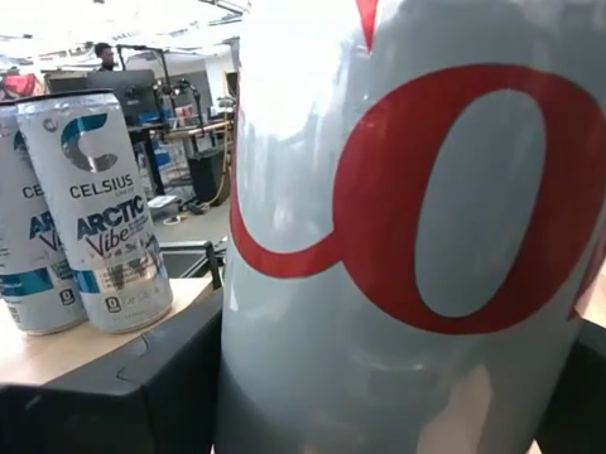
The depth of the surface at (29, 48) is 4.45 metres.
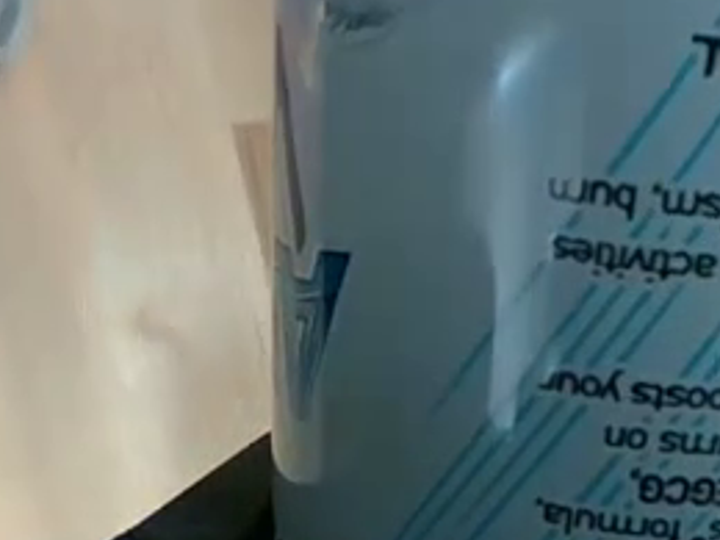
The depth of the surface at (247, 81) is 0.25 metres.
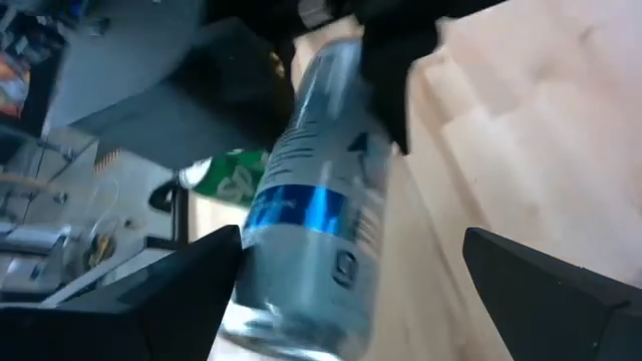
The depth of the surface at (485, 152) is 0.29 metres.
